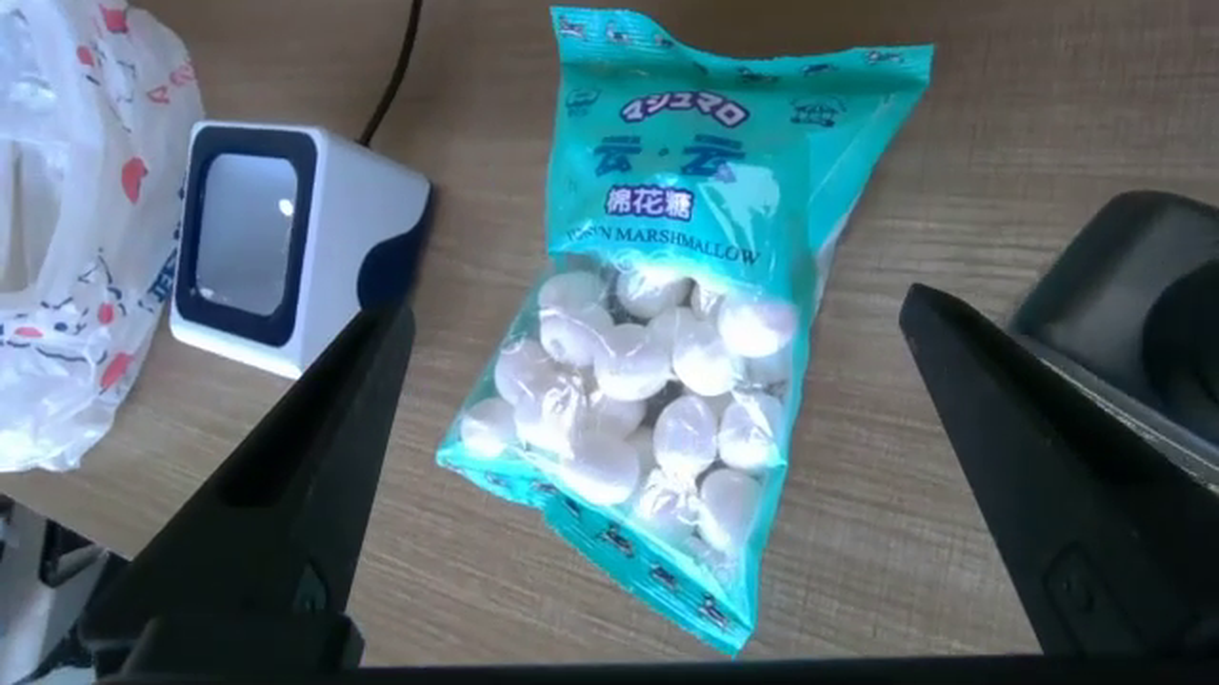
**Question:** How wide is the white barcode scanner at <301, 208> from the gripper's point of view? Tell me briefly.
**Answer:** Best guess: 10.5 cm.

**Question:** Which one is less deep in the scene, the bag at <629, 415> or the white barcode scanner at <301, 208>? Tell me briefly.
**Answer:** The bag, it seems.

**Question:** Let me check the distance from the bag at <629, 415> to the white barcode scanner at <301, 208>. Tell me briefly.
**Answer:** Estimated: 16.0 cm.

